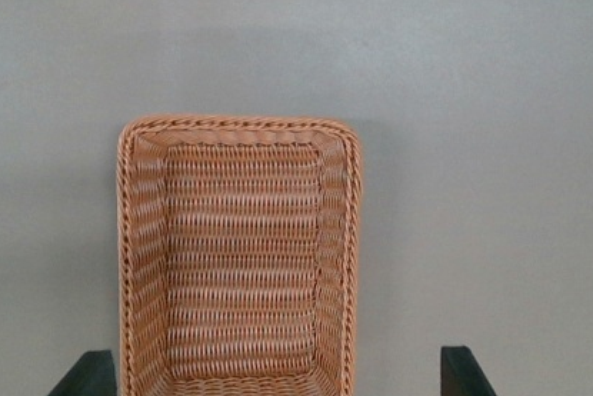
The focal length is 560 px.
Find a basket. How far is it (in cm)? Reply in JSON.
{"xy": [240, 205], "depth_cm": 61.7}
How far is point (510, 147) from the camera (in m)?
0.627
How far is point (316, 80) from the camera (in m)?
0.610
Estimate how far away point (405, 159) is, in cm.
62.5
